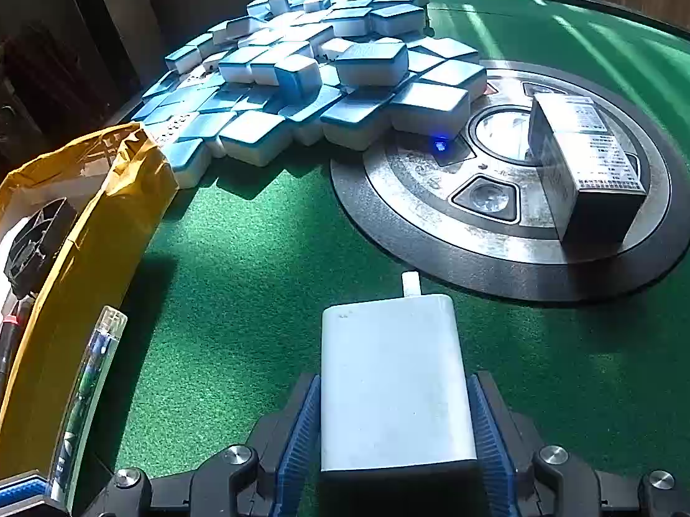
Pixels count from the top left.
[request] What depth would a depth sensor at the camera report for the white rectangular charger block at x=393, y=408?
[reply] 10 cm.
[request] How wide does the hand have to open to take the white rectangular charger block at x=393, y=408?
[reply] 4 cm.
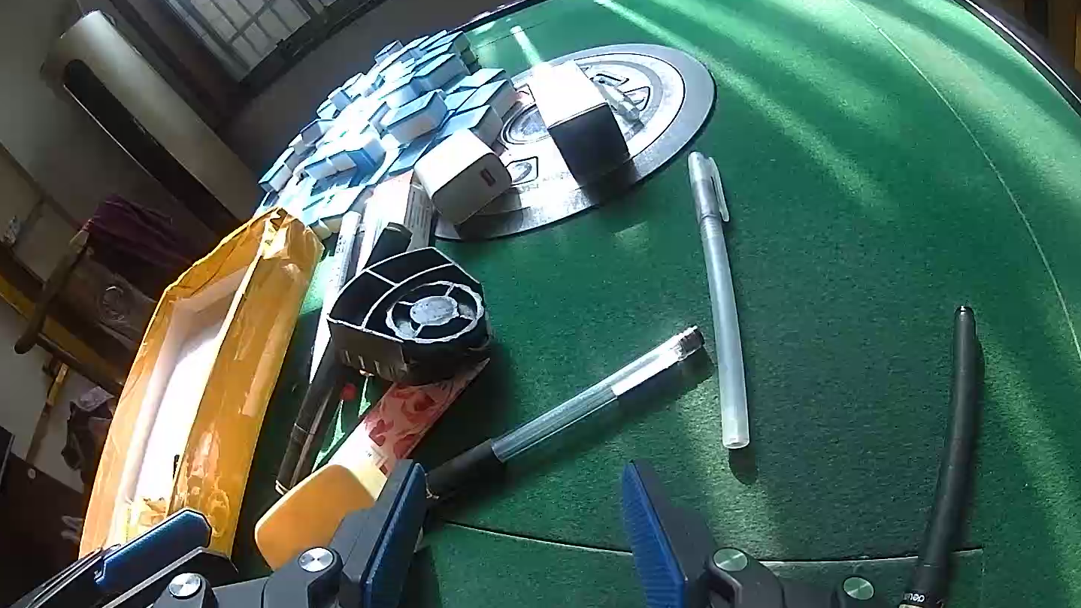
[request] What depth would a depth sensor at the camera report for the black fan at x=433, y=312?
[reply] 18 cm.
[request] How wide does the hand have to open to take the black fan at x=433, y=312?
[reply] 4 cm.
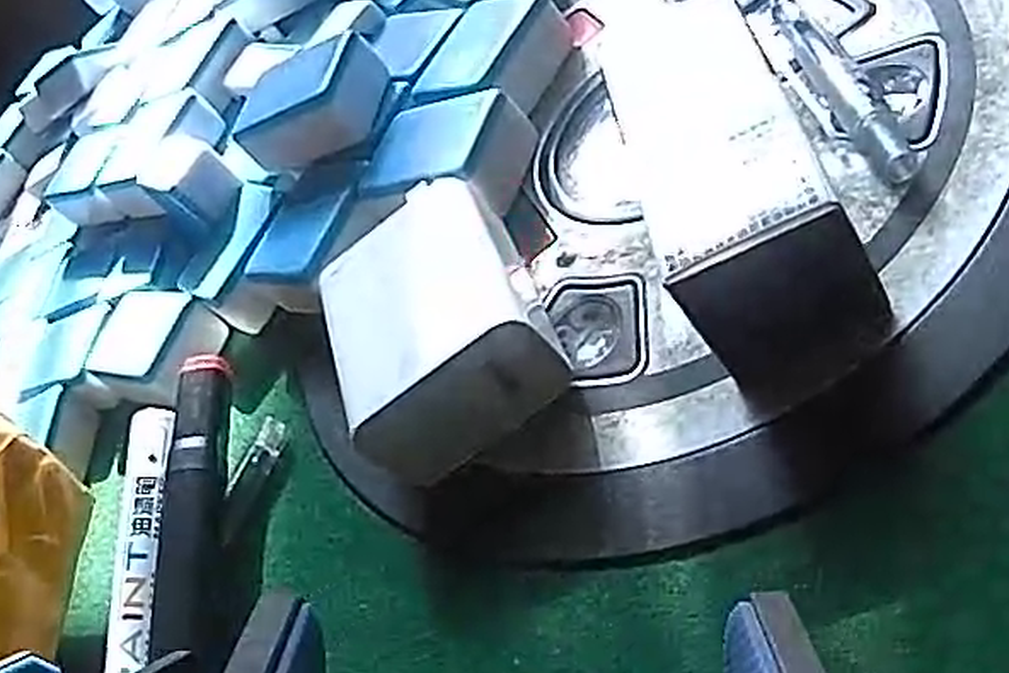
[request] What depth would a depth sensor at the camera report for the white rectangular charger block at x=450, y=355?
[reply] 21 cm.
